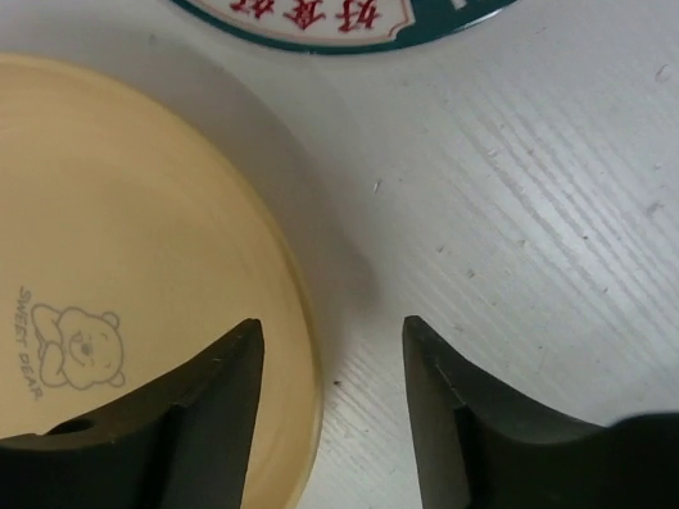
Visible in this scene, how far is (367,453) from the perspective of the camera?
0.188 meters

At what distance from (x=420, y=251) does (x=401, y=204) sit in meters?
0.017

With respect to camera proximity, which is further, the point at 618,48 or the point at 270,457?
the point at 270,457

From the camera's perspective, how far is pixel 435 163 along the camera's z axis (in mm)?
164

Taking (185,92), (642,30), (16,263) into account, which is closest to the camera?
(642,30)

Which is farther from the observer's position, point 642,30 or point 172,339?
point 172,339

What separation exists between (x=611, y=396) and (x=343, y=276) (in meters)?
0.102

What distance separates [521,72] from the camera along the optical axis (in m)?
0.155

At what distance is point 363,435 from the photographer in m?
0.187

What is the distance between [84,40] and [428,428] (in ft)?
0.549

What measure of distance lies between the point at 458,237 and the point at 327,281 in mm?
47

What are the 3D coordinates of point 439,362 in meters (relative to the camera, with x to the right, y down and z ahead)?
(0.021, 0.022, 0.104)

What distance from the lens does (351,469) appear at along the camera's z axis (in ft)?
0.625

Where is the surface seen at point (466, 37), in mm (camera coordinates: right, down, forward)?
(39, -67, 156)

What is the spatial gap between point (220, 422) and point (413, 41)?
0.114m

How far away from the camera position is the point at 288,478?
18.0 cm

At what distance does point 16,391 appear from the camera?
199 mm

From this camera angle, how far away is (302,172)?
6.73 inches

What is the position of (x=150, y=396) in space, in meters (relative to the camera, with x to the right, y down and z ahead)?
(-0.033, 0.025, 0.089)

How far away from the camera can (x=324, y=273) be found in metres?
0.177

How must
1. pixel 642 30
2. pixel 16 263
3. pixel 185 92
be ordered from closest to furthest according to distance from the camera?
pixel 642 30 < pixel 185 92 < pixel 16 263

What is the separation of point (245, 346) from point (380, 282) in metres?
0.068

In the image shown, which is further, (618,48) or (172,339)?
(172,339)
